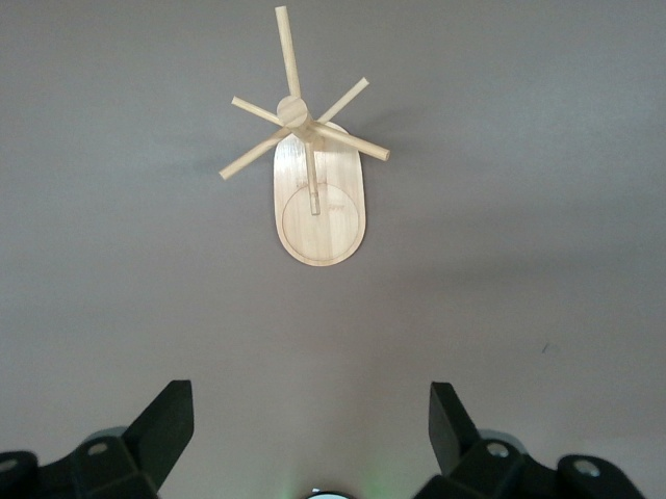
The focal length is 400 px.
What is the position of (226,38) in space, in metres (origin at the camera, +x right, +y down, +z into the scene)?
(-0.159, -0.311, 0.579)

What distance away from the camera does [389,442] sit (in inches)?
27.38

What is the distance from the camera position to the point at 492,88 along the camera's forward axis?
0.586 metres

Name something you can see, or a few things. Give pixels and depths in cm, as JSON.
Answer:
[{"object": "table", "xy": [310, 411], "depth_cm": 68.6}]

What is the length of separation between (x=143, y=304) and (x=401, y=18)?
590 mm

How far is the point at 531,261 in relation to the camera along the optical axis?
63.2cm

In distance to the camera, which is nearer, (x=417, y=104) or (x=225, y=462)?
(x=417, y=104)

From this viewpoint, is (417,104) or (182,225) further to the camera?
(182,225)

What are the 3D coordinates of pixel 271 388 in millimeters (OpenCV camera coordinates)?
(-110, 227, 679)

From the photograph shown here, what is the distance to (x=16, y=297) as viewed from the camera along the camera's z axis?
0.655 metres

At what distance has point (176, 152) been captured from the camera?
609 millimetres

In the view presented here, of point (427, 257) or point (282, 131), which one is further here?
point (427, 257)

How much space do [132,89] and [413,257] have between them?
492mm

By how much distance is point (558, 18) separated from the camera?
0.568 metres

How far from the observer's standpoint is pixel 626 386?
67.0 centimetres

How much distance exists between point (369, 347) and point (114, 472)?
588mm

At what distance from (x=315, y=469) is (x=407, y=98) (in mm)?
636

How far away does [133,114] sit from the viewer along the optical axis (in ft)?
1.966
